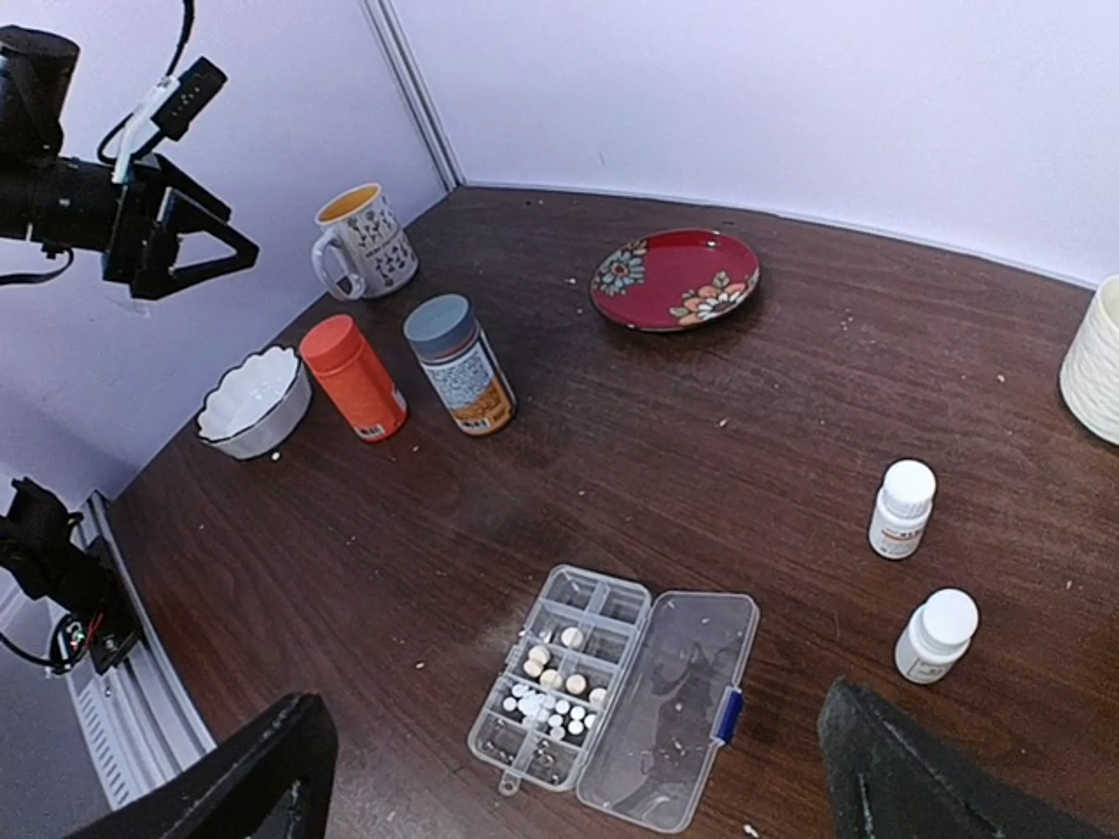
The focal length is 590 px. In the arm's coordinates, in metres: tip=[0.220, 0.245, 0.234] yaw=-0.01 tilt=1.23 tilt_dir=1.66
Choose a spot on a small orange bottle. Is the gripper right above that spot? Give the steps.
Small orange bottle: at (336, 350)
Going straight down, the gripper lands at: (698, 831)
Gap right in the picture ≈ -0.221 m
Gap up in the picture ≈ 0.325 m
Picture right, in the arm's axes = (cos(yaw), sin(yaw)) = (cos(-0.01), sin(-0.01)) = (1.000, -0.010)
Picture up, in the arm's axes = (-sin(yaw), cos(yaw)) = (0.010, 1.000)
Move = gap right × picture right + gap up × picture up = -0.221 × (1.000, -0.010) + 0.325 × (0.010, 1.000) = (-0.218, 0.327) m
Target = tip + move = (0.220, 0.245) + (-0.218, 0.327) = (0.002, 0.572) m
Length of the move = √((-0.218)² + 0.327²) = 0.393 m
Lined up (within 0.02 m)? 0.393 ≥ 0.02, so no
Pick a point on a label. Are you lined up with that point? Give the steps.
Label: at (467, 383)
Going straight down, the gripper lands at: (698, 831)
Gap right in the picture ≈ -0.123 m
Gap up in the picture ≈ 0.302 m
Picture right, in the arm's axes = (cos(yaw), sin(yaw)) = (cos(-0.01), sin(-0.01)) = (1.000, -0.010)
Picture up, in the arm's axes = (-sin(yaw), cos(yaw)) = (0.010, 1.000)
Move = gap right × picture right + gap up × picture up = -0.123 × (1.000, -0.010) + 0.302 × (0.010, 1.000) = (-0.120, 0.303) m
Target = tip + move = (0.220, 0.245) + (-0.120, 0.303) = (0.100, 0.548) m
Length of the move = √((-0.120)² + 0.303²) = 0.326 m
Lined up (within 0.02 m)? 0.326 ≥ 0.02, so no
